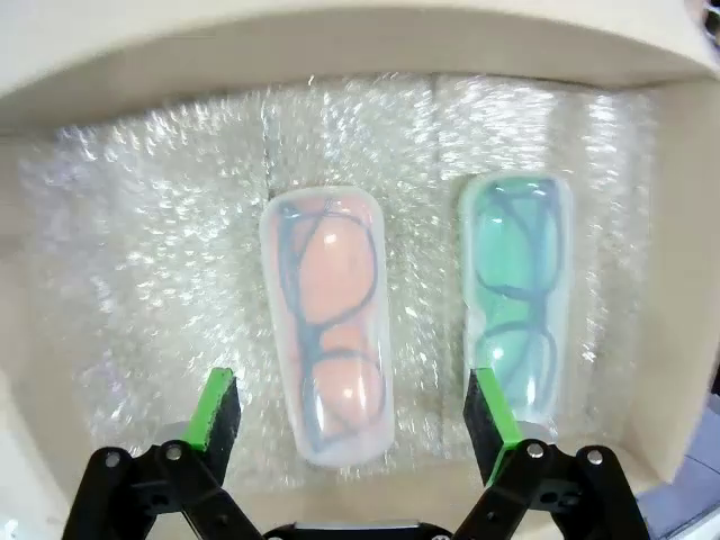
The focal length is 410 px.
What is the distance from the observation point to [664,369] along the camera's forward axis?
0.198 metres

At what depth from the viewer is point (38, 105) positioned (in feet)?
0.417

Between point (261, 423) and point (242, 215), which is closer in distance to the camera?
point (242, 215)

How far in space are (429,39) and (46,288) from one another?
0.220 metres

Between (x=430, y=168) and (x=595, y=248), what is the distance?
0.395ft

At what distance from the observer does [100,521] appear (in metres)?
0.062

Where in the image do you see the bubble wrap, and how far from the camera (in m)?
(147, 249), 0.206 m

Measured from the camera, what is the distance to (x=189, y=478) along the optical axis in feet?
0.267

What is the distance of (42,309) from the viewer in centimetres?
16.6

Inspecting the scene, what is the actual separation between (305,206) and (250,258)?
0.135ft

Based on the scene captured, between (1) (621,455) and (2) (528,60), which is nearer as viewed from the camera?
(2) (528,60)

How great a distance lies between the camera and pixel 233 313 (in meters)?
0.223

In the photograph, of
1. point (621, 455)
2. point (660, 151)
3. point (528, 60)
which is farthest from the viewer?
point (621, 455)

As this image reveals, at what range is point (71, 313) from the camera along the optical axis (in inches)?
7.50

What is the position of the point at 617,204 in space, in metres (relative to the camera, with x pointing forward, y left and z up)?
(0.217, -0.160, 0.046)

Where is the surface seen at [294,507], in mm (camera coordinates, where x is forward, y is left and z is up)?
(230, 43, -148)

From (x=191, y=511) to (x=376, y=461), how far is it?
20.1 cm

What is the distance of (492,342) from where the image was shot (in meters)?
0.221
